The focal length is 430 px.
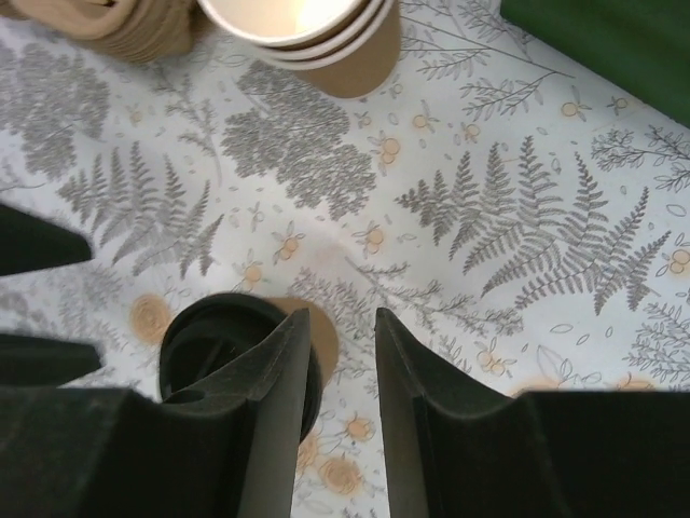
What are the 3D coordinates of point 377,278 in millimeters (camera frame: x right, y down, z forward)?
(22, 10, 286)

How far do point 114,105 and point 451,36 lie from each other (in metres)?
0.260

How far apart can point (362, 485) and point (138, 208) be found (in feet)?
0.880

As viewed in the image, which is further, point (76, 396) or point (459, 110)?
point (459, 110)

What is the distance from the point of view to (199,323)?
7.98 inches

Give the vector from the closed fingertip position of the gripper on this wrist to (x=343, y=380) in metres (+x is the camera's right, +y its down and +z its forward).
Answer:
(0.000, 0.062, 0.147)

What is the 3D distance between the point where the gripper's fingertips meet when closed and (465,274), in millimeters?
146

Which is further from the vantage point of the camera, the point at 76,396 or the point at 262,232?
the point at 262,232

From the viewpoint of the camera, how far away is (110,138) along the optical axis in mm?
337

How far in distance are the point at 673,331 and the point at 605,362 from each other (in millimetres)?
40

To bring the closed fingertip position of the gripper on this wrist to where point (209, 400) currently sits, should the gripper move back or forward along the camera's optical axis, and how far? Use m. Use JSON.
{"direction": "back", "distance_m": 0.078}

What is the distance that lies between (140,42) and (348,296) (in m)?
0.205

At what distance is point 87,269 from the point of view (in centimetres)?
34.9

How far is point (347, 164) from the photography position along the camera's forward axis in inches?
11.33

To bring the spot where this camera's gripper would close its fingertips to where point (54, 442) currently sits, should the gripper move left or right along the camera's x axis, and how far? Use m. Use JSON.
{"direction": "left", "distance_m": 0.021}

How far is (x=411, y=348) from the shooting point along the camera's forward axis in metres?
0.105

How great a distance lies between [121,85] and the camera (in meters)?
0.332

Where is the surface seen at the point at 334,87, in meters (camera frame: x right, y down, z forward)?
(-0.006, -0.104, 0.249)

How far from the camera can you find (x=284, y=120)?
0.977ft

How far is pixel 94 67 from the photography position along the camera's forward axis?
33.8 cm

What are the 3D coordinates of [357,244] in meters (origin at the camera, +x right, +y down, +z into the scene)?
(0.008, -0.013, 0.289)

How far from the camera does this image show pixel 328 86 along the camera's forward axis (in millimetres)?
248

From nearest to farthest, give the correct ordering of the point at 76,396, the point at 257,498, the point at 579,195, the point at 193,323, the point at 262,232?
the point at 76,396
the point at 257,498
the point at 193,323
the point at 579,195
the point at 262,232

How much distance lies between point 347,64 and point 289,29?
0.039 metres

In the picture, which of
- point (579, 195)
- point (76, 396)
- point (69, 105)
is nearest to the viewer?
point (76, 396)

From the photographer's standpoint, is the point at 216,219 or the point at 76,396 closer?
the point at 76,396

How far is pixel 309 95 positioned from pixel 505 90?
12.8cm
